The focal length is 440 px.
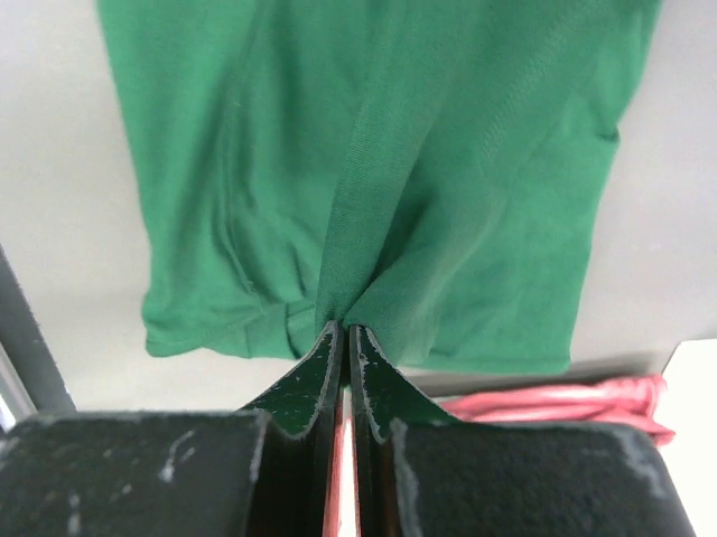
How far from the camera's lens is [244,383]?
11.67 inches

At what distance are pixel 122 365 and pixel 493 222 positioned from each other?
0.241 metres

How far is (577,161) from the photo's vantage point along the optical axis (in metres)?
0.221

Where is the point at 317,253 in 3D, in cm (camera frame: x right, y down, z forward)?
(-2.2, -1.0, 23.6)

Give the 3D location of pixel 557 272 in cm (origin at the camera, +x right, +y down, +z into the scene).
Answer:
(11.8, 0.0, 25.9)

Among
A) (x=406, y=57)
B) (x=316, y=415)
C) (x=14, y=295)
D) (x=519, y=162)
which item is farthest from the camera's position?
(x=14, y=295)

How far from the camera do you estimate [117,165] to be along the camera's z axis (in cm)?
20.6

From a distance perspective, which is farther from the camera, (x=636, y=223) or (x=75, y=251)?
(x=636, y=223)

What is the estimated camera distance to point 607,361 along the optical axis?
0.327 m

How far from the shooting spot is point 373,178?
0.503 ft

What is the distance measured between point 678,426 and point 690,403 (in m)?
0.025

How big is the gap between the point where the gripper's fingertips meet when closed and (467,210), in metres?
0.090

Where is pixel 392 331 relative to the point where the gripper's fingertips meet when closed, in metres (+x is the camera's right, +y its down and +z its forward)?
(0.017, 0.003, 0.023)

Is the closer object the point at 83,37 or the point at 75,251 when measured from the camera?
the point at 83,37

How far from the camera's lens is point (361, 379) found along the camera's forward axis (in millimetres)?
94

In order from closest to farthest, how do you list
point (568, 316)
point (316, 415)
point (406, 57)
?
point (316, 415) < point (406, 57) < point (568, 316)

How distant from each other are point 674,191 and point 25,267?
0.362 meters

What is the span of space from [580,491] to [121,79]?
0.206 metres

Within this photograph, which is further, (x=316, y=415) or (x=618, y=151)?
(x=618, y=151)

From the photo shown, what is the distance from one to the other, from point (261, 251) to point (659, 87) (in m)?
0.214

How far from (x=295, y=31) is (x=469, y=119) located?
8.1 centimetres

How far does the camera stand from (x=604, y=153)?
0.220 metres

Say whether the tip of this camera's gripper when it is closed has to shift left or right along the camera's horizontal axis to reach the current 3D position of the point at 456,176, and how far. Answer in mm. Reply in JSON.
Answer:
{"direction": "right", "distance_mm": 48}

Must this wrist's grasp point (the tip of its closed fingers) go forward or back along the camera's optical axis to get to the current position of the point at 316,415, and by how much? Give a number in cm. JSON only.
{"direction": "back", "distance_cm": 7.5}

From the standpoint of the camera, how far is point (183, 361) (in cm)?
28.0

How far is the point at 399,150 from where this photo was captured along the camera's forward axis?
0.508ft

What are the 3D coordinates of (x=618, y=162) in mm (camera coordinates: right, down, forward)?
(140, -59, 234)
